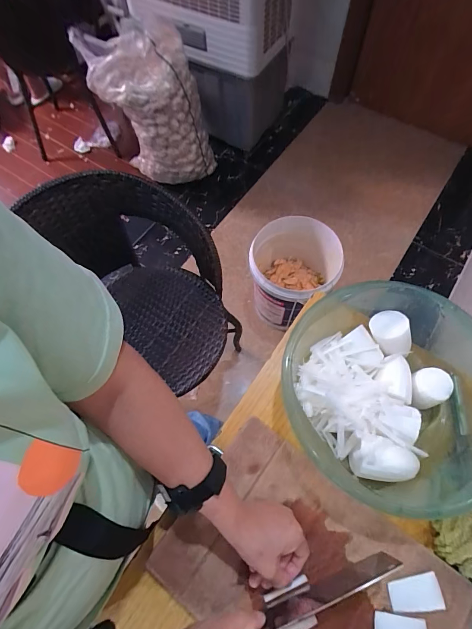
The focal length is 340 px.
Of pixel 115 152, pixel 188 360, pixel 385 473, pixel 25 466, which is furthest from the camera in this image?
pixel 115 152

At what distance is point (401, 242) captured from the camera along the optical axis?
1507 mm

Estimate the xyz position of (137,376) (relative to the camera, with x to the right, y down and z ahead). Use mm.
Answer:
(-98, 61, 337)

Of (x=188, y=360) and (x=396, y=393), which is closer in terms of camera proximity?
(x=396, y=393)

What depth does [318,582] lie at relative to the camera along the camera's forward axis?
42.7cm

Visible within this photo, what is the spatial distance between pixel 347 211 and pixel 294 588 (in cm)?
148.9

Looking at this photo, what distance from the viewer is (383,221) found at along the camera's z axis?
60.66 inches

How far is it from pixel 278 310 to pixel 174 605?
2.929ft

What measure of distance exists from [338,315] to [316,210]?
1.11 metres

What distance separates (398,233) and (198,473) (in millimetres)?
1479

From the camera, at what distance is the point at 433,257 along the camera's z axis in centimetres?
146.2

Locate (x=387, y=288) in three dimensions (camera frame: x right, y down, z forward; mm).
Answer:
(228, -39, 513)

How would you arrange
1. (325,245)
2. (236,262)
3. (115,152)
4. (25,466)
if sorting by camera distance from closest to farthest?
(25,466)
(325,245)
(236,262)
(115,152)

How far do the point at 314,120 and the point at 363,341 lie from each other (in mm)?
1460

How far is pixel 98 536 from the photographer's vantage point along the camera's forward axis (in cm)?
31.0

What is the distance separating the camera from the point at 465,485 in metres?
0.41

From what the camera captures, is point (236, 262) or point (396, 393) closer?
point (396, 393)

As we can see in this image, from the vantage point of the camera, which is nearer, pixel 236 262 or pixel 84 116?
pixel 236 262

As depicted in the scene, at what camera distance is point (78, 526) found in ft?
0.96

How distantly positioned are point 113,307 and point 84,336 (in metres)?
0.06

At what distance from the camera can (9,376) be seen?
19.4 centimetres

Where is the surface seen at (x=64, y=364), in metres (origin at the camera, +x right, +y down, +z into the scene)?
(-0.128, 0.038, 0.254)

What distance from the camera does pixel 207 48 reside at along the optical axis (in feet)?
4.45
